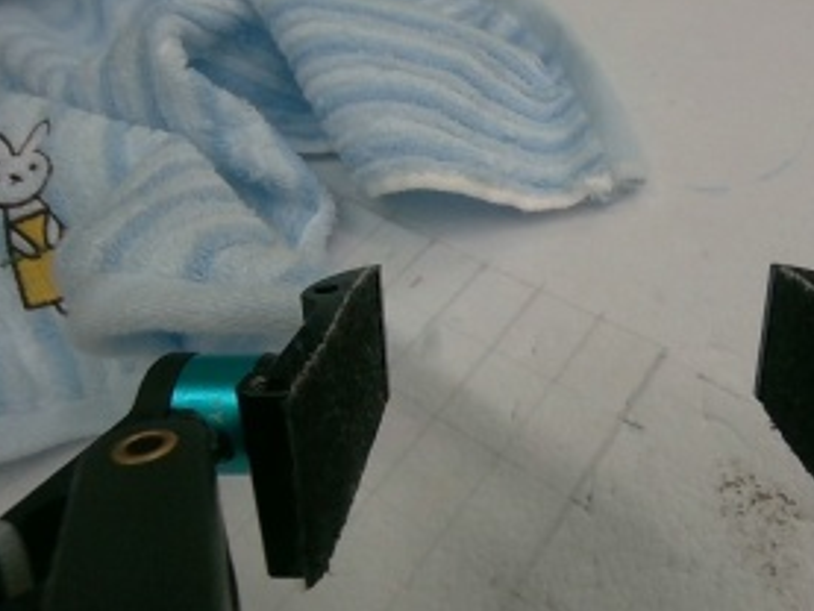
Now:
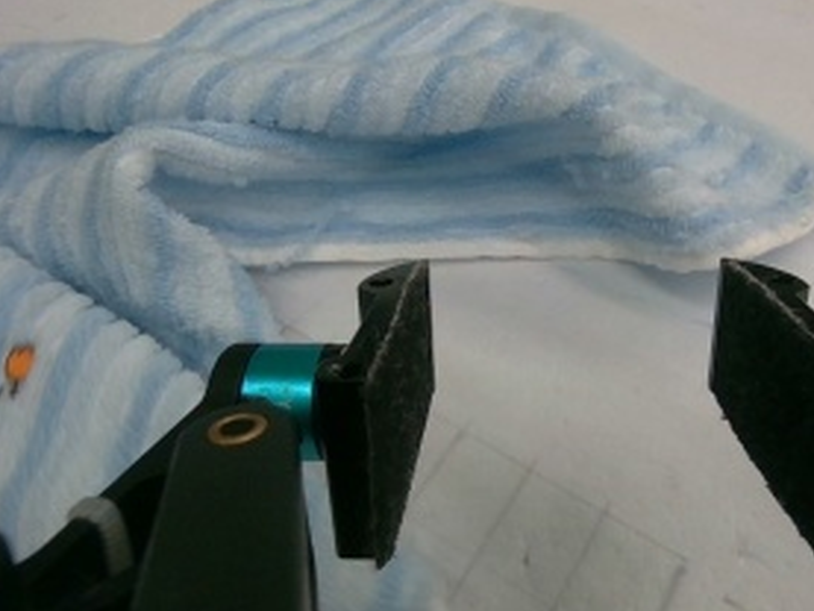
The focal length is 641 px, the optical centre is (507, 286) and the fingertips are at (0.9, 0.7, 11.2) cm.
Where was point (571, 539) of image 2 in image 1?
[572, 335]
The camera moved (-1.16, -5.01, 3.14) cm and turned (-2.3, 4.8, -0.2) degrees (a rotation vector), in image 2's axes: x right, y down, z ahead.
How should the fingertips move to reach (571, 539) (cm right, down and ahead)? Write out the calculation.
Same point in image 1: (572, 335)
Lens distortion: small
Corrected for the turn = (572, 335) rotated by (2.3, -4.8, 0.2) degrees = (518, 309)
Disparity in y = 309 - 539 = -230 px
Pixels from centre = 309 - 286 = 23 px
Depth = (focal length × move down - pixels from centre × move ahead) / disparity = (641 × (-5.01) - 23 × 3.14) / (-230) = (-3211.41 - 72.22) / (-230) = -3283.63 / (-230) = 14.3 cm
Right of the camera = (x - centre x) × depth / focal length = (571 - 507) × 14.3 / 641 = 1.4 cm
Down from the camera = (y - centre y) × depth / focal length = (539 - 286) × 14.3 / 641 = 5.6 cm
Offset = (right, down, depth) - fingertips = (1.4, 5.6, 14.3) - (0.9, 0.7, 11.2) = (0.5, 4.9, 3.1) cm
Is that point where the fingertips would close? no
